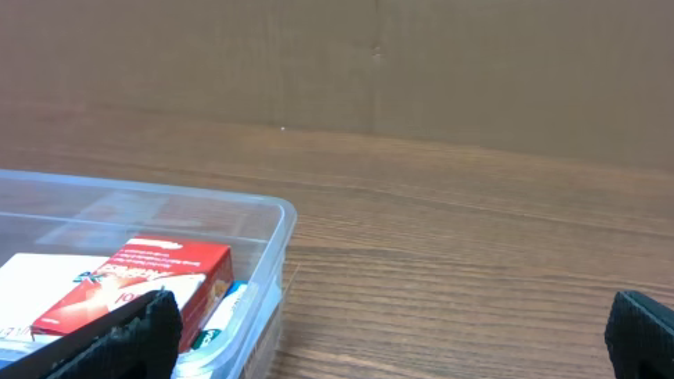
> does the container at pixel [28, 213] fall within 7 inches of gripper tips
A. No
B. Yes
A
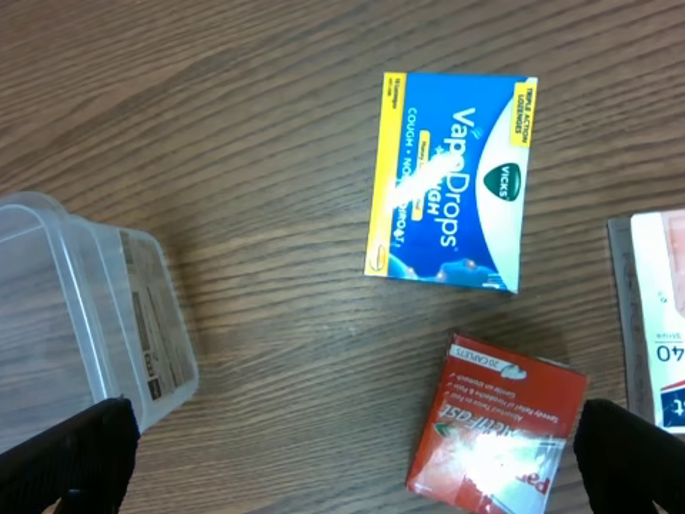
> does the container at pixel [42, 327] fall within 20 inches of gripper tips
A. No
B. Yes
B
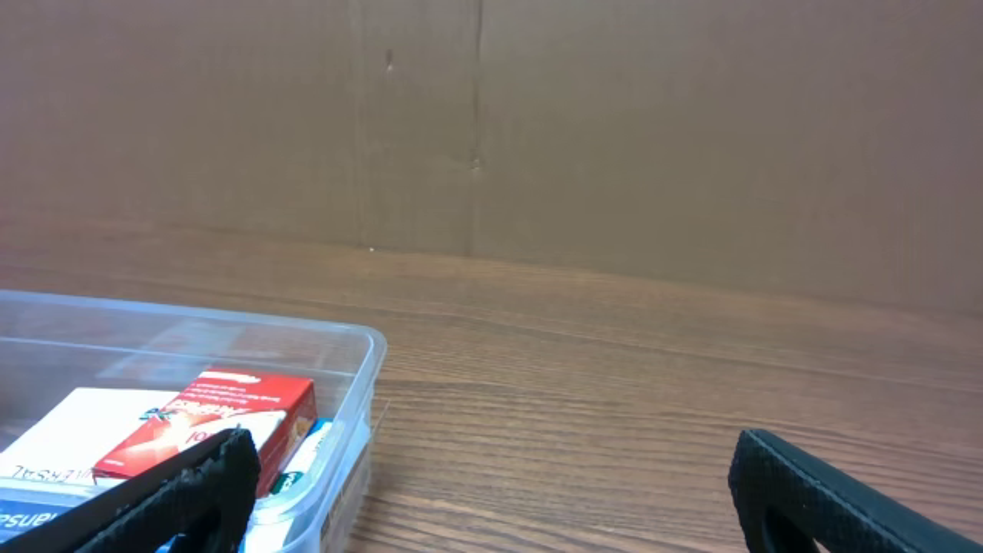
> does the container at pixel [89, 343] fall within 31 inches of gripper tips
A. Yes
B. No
A
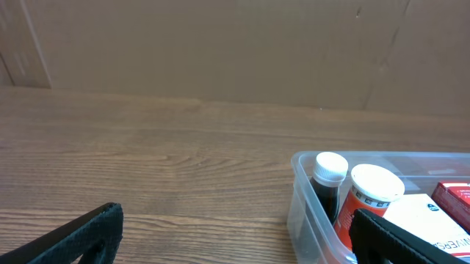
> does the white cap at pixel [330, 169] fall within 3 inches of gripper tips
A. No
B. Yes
A
